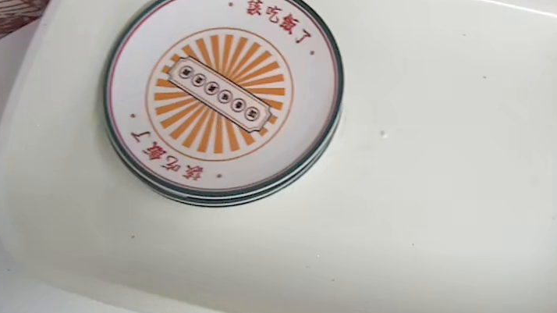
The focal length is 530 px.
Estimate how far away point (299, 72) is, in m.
0.418
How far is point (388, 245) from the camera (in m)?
0.377
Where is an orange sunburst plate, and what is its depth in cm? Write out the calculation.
Location: (222, 90)
Opposite edges: (104, 92), (341, 92)
Size in the image = 341 − 104 = 237 px
True size ≈ 17.7 cm
Depth = focal length × true size ÷ size in the image = 530 × 17.7 ÷ 237 = 39.6 cm
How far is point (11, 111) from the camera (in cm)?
31.5
